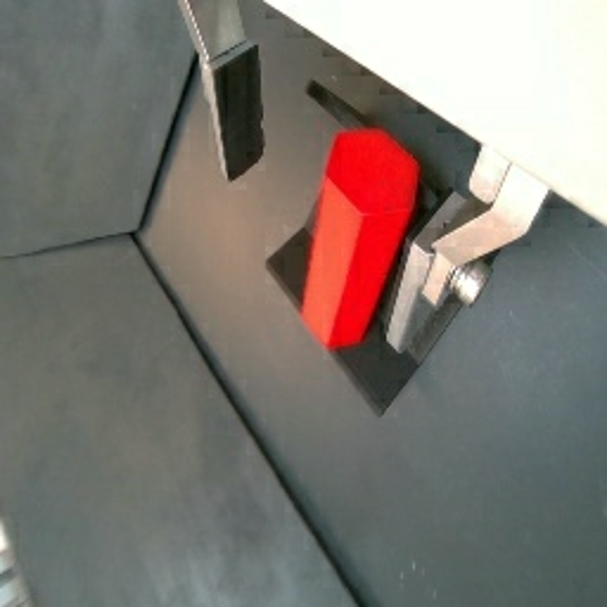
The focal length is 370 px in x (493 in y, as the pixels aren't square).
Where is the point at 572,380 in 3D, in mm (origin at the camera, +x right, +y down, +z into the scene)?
(163, 34, 216)

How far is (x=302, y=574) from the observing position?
0.30 m

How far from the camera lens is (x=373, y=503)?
29.3cm

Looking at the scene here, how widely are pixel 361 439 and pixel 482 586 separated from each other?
0.11 metres

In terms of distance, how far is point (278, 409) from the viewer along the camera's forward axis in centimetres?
33.7

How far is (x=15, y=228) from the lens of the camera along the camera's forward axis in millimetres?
408

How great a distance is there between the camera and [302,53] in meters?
0.29

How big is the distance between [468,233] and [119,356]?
36.0cm

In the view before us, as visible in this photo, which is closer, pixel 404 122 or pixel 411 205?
pixel 411 205

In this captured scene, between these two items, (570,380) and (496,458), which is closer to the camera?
(570,380)

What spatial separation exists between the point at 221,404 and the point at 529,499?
0.25 metres

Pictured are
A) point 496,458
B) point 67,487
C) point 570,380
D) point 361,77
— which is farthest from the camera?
point 67,487

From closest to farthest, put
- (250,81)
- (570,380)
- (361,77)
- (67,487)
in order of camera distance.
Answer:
(250,81), (570,380), (361,77), (67,487)

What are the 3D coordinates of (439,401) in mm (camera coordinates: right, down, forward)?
(101, 52, 259)

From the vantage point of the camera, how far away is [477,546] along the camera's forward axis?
0.25m

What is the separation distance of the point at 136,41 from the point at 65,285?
0.688ft

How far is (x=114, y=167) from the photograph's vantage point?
0.38m

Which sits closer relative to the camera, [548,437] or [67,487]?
[548,437]

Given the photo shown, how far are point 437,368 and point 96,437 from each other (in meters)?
0.31

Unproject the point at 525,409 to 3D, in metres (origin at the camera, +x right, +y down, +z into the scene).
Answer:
(0.144, 0.050, 0.231)

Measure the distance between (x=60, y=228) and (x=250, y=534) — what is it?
0.32 meters

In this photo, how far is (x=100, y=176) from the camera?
1.270ft

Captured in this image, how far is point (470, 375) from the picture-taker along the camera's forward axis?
24.7 cm
